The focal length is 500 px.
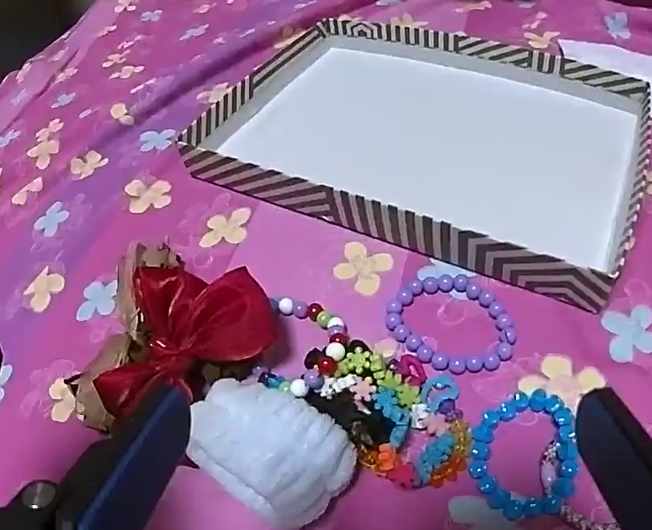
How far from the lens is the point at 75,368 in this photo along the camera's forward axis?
0.30 metres

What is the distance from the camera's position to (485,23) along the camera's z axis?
0.50 metres

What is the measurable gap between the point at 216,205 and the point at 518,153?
0.772 ft

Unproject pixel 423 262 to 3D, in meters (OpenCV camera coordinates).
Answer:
(0.061, -0.001, 0.306)

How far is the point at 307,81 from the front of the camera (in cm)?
46.3

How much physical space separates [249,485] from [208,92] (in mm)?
409

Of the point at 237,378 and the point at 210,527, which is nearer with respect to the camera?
the point at 210,527

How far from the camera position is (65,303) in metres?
0.34

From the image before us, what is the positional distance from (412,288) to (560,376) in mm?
99

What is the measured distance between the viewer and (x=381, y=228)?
1.009 feet

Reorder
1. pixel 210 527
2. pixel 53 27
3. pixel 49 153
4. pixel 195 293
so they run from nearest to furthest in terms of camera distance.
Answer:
1. pixel 210 527
2. pixel 195 293
3. pixel 49 153
4. pixel 53 27

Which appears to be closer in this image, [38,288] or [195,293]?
[195,293]

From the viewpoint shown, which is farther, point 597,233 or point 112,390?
point 597,233

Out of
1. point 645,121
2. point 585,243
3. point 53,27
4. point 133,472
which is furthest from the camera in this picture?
point 53,27

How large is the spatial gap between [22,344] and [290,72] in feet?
1.13

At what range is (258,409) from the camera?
223 mm

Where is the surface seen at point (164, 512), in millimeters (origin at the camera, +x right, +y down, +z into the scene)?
(-89, 131, 232)

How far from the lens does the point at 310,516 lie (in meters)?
0.21

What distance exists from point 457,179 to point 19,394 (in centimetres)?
35.1

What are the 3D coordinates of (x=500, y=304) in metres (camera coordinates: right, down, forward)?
(0.099, 0.023, 0.270)

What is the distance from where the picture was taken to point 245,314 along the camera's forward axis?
25.6 centimetres

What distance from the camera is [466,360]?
0.828 ft

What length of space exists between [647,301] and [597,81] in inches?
8.60
